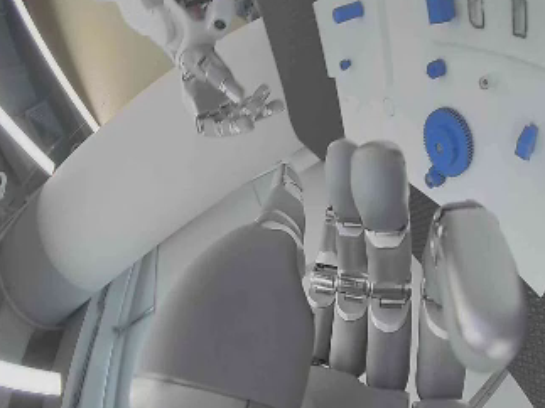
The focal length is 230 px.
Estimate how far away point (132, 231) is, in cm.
120.3
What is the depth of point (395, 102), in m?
0.26
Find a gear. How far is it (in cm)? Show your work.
Pixel: (446, 137)
Edges: (447, 106), (450, 177)
Span in the image = √((450 − 447)² + (177 − 106)²) = 71 px
True span ≈ 6.0 cm
Distance = focal length × true span ÷ span in the image = 230 × 6.0 ÷ 71 = 19.4 cm
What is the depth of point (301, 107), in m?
0.61
